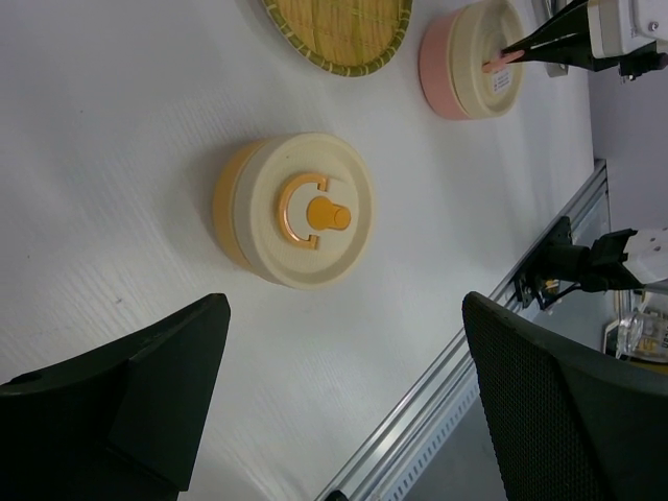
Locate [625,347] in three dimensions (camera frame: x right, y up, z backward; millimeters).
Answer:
(765, -256, -1077)

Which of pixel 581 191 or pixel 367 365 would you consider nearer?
pixel 367 365

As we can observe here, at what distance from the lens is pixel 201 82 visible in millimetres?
293

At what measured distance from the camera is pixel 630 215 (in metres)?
0.874

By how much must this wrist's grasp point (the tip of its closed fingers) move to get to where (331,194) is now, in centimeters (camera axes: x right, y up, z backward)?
(-0.7, 6.1, -15.4)

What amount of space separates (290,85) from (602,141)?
2.490 feet

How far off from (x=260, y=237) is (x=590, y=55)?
1.000 feet

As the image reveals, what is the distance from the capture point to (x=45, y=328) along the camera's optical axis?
0.827 feet

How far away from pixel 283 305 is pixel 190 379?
0.254m

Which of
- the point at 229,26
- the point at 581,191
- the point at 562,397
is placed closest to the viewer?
the point at 562,397

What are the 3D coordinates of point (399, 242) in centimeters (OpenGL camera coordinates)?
(6.7, 1.0, -45.9)

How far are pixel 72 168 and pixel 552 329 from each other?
2.676 ft

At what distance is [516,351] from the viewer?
102mm

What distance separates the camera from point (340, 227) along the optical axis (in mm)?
311

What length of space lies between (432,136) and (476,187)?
117 millimetres

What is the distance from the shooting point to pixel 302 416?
0.402m

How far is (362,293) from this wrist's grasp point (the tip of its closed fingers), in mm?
286

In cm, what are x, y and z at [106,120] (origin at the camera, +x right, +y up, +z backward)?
(-14.8, 8.3, -25.8)

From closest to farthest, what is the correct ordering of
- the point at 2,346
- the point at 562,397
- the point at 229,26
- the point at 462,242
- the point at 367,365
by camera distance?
the point at 562,397
the point at 2,346
the point at 229,26
the point at 367,365
the point at 462,242

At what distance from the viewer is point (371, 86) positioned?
15.66 inches

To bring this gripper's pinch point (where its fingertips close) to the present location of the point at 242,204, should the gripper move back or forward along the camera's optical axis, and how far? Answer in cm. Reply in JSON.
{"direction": "forward", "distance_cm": 11.7}

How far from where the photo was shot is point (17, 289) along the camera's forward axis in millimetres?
240

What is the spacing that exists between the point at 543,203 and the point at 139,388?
28.47 inches

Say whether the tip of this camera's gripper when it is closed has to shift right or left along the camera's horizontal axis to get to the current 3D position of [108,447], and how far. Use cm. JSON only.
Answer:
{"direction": "left", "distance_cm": 4.5}

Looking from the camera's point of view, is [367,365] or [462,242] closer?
[367,365]

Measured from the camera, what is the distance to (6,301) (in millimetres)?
238

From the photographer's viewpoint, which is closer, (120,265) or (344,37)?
(120,265)
